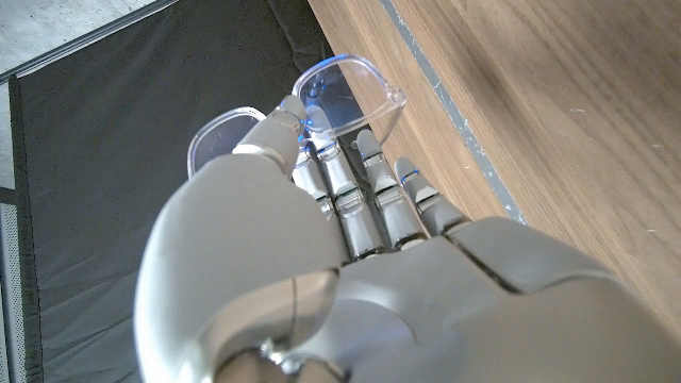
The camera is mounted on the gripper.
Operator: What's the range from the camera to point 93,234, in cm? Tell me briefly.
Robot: The distance from the camera to point 93,234 is 52.6cm.
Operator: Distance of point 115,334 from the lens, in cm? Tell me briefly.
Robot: Point 115,334 has a depth from the camera of 46.0cm.
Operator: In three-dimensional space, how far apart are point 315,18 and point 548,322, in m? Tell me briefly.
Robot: The actual distance between point 315,18 and point 548,322 is close to 0.775m.
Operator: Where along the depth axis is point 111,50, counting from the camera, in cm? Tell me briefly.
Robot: Point 111,50 is at a depth of 66.3cm.
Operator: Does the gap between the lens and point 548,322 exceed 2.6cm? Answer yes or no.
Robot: yes
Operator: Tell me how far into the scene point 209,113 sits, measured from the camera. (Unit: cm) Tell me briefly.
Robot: Along the camera's viewing axis, point 209,113 is 58.3cm out.
